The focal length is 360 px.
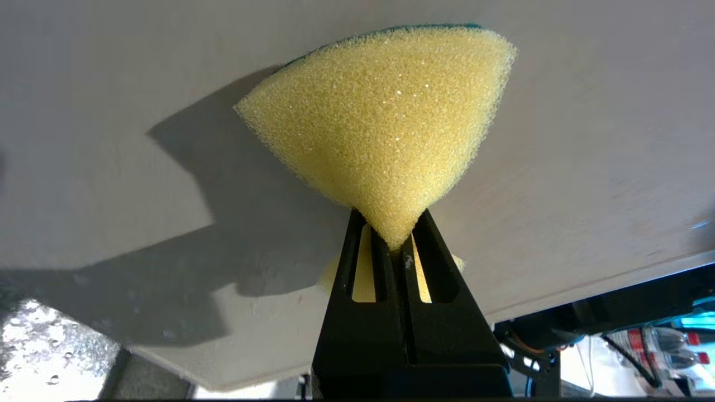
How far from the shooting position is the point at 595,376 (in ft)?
3.081

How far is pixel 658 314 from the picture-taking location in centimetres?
36.9

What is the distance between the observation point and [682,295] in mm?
354

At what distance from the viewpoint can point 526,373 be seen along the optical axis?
53.4cm

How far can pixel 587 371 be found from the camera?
919 mm

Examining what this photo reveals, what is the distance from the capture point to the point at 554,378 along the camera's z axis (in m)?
0.544

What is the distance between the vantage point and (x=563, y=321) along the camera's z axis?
463 mm

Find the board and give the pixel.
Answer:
(586, 140)
